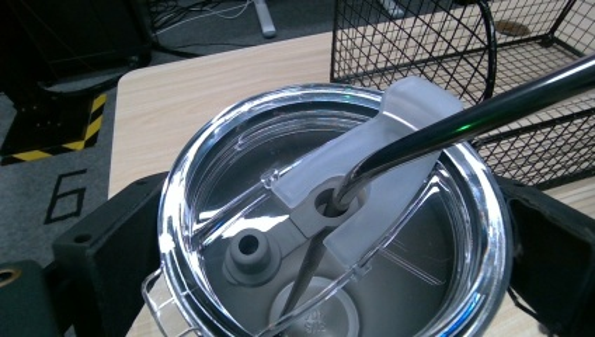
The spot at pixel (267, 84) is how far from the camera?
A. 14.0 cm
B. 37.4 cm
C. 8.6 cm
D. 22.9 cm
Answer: B.
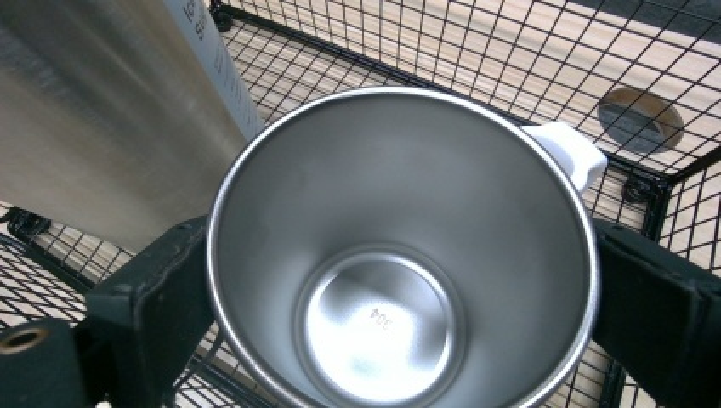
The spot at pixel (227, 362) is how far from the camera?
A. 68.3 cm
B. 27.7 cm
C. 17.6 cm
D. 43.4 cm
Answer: C.
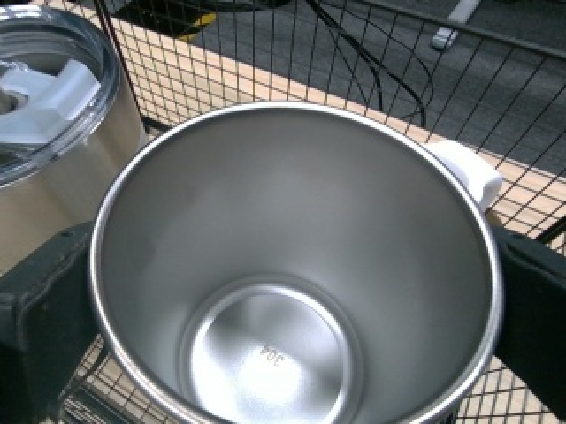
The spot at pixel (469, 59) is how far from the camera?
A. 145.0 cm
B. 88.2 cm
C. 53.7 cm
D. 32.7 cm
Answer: A.
